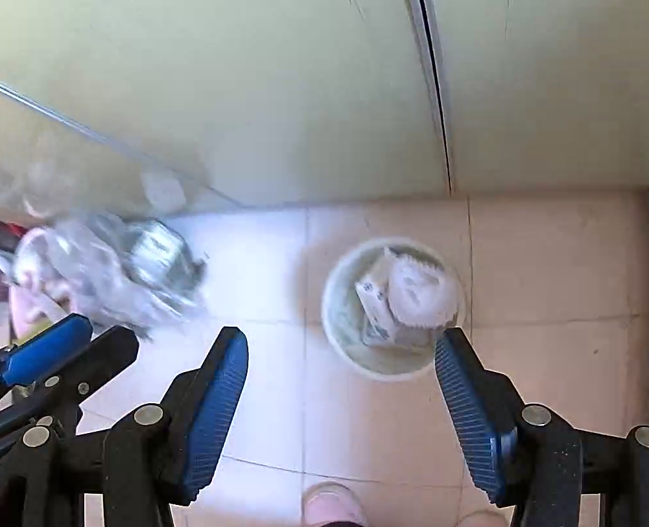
From the viewpoint of this shot, is pixel (x=609, y=422) under 30 cm away? (yes/no) -> No.
Could you estimate how far pixel (x=333, y=429) is from the camera in centimetres? A rough figure will do. -> 66
Could you check which is nearer to the camera, pixel (x=436, y=210) or pixel (x=289, y=16)? -> pixel (x=289, y=16)
Which one is less deep in the scene, pixel (x=599, y=87) or pixel (x=574, y=259)? -> pixel (x=599, y=87)
Give me the range from the camera to pixel (x=272, y=13). Give it in centimetres. A rough figure will do. -> 15
Say how far pixel (x=599, y=87) is from pixel (x=574, y=259). Give it in centimetres. A rough figure will do. -> 42
